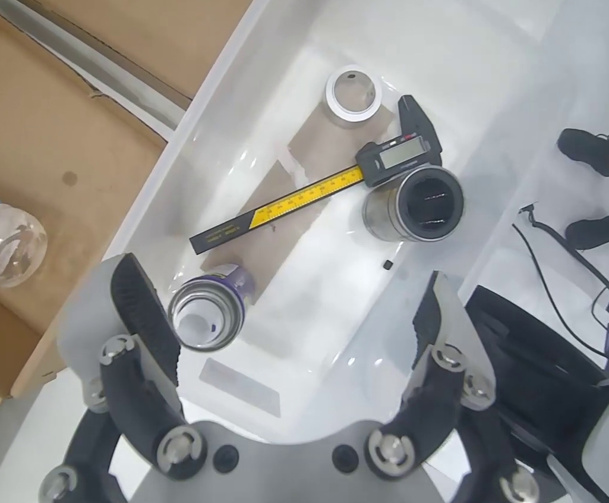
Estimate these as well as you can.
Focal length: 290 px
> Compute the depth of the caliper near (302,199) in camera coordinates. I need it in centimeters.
Close to 25.1 centimeters.
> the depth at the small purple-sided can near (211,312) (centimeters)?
About 14.9 centimeters.
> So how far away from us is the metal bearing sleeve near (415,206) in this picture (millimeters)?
Roughly 205 millimeters from the viewpoint.
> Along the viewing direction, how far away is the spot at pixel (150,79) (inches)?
9.4 inches, roughly.
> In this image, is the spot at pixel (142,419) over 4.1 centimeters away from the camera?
Yep.
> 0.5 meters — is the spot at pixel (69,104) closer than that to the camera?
Yep.
